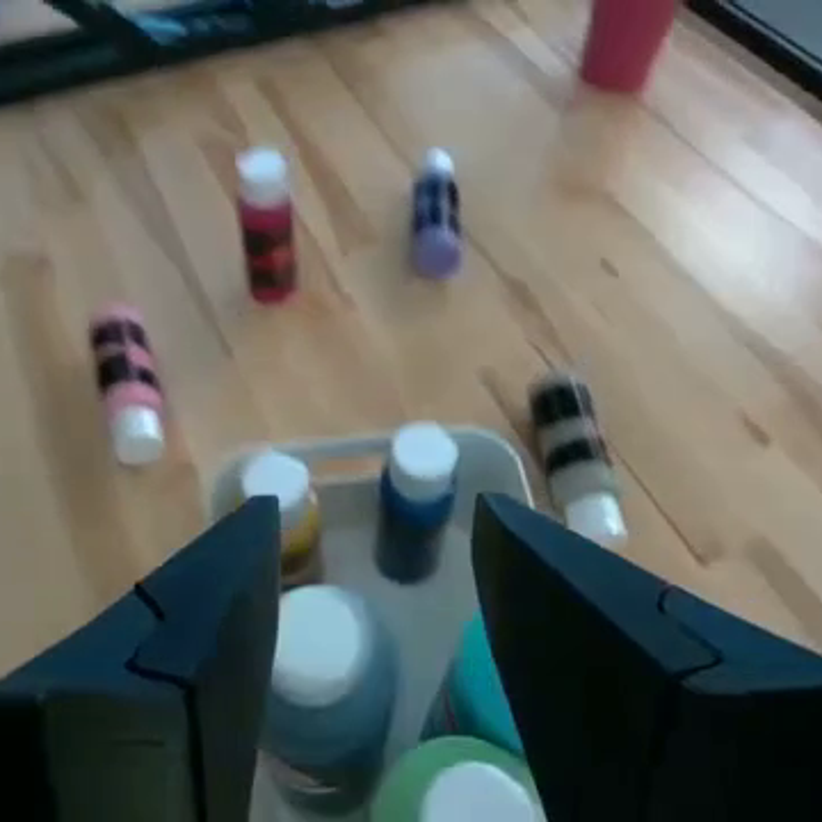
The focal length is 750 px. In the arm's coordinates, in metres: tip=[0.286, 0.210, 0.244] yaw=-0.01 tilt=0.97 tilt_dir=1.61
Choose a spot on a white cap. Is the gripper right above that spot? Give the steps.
White cap: pixel (323, 631)
Spot straight below the gripper: (396, 789)
Gap right in the image ≈ -0.019 m
Gap up in the image ≈ 0.020 m
Image right, in the arm's axes = (cos(yaw), sin(yaw)) = (cos(-0.01), sin(-0.01)) = (1.000, -0.010)
Image up, in the arm's axes = (-sin(yaw), cos(yaw)) = (0.010, 1.000)
Move = gap right × image right + gap up × image up = -0.019 × (1.000, -0.010) + 0.020 × (0.010, 1.000) = (-0.019, 0.020) m
Target = tip + move = (0.286, 0.210) + (-0.019, 0.020) = (0.267, 0.230) m
Distance to move = √((-0.019)² + 0.020²) = 0.028 m
Lined up (within 0.02 m)? 0.028 ≥ 0.02, so no
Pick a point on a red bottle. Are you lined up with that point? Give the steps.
Red bottle: pixel (259, 163)
Spot straight below the gripper: (396, 789)
Gap right in the image ≈ -0.060 m
Gap up in the image ≈ 0.305 m
Image right, in the arm's axes = (cos(yaw), sin(yaw)) = (cos(-0.01), sin(-0.01)) = (1.000, -0.010)
Image up, in the arm's axes = (-sin(yaw), cos(yaw)) = (0.010, 1.000)
Move = gap right × image right + gap up × image up = -0.060 × (1.000, -0.010) + 0.305 × (0.010, 1.000) = (-0.057, 0.306) m
Target = tip + move = (0.286, 0.210) + (-0.057, 0.306) = (0.229, 0.516) m
Distance to move = √((-0.057)² + 0.306²) = 0.311 m
Lined up (within 0.02 m)? 0.311 ≥ 0.02, so no
